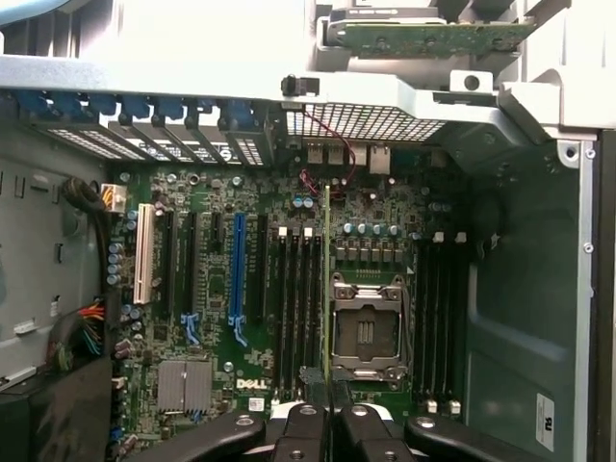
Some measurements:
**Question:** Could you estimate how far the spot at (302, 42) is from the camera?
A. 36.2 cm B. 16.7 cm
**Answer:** A

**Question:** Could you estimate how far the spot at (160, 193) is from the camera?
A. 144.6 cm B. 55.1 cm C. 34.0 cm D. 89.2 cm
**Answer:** C

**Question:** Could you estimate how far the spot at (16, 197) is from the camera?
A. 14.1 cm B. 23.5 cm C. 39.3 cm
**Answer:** B

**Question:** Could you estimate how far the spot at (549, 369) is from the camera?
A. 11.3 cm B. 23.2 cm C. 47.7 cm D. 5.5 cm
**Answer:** B

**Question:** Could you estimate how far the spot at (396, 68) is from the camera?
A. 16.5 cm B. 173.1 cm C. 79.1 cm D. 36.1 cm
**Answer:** D

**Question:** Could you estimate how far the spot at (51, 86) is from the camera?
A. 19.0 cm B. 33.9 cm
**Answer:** A

